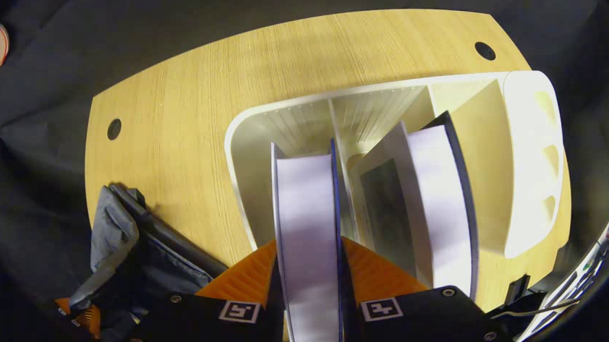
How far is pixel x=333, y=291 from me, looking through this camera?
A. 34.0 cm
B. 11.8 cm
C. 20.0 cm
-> B
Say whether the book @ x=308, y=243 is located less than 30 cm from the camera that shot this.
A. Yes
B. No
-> A
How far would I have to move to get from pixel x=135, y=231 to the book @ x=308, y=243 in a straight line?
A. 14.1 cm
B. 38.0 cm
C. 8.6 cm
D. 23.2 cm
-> B
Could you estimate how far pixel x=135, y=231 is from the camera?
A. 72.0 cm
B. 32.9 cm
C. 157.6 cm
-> B
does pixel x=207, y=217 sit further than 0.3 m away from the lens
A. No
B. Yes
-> B
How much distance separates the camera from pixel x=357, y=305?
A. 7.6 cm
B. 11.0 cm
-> A
